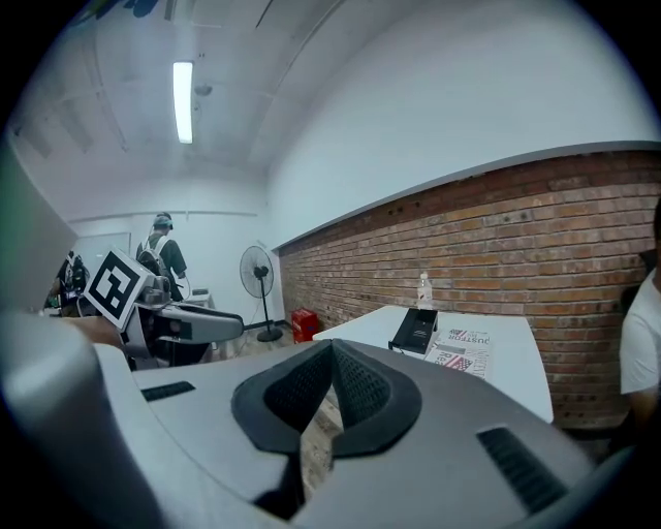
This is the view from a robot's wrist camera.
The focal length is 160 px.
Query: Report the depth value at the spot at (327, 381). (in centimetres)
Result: 9 centimeters
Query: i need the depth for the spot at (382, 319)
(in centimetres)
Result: 79 centimeters
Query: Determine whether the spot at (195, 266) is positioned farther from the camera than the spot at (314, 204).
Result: yes
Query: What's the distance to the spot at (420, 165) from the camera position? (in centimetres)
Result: 66 centimeters
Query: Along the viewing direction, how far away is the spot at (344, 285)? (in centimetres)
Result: 142 centimeters
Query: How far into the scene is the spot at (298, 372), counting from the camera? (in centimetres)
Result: 7 centimeters
